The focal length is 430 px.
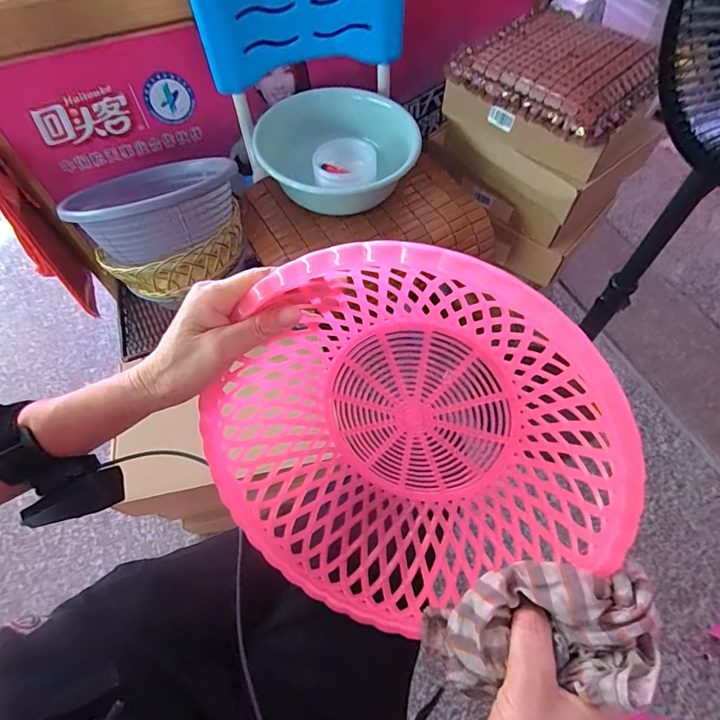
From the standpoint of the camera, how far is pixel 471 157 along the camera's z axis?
0.84 meters

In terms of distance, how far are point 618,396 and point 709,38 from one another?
292 mm

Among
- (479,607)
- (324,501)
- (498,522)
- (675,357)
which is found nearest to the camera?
(479,607)

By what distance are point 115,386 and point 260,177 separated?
2.171ft

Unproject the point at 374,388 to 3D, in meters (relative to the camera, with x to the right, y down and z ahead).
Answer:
(0.013, 0.027, 0.378)

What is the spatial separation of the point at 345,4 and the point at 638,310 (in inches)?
36.38

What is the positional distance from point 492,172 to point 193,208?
553mm

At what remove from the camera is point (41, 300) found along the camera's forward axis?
1.17 metres

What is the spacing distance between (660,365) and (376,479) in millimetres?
917

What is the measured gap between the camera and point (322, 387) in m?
0.39

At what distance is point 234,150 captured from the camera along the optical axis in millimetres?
882

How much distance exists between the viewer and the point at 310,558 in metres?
0.38

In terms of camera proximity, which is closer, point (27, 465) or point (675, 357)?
point (27, 465)

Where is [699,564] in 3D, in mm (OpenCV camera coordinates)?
(656, 396, 804)

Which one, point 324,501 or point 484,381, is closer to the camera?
point 484,381

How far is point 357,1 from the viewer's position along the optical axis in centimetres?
74.1

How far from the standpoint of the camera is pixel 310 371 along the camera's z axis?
38.7 centimetres

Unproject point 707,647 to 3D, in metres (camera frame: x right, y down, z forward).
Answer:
(0.619, 0.513, 0.737)

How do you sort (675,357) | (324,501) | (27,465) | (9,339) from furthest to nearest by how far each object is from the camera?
(9,339) → (675,357) → (324,501) → (27,465)

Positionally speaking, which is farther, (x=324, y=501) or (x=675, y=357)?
(x=675, y=357)

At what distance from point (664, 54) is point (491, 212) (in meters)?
0.56

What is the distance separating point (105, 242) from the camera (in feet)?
2.15

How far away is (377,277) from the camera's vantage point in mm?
294
